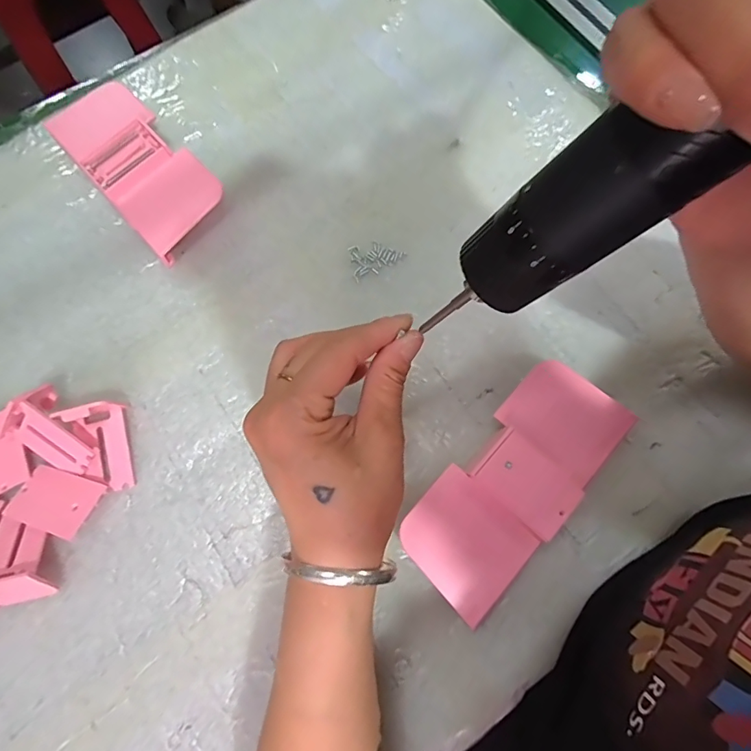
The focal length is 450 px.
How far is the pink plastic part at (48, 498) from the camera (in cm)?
29.5
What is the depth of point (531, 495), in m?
0.275
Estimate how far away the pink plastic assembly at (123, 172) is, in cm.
36.6
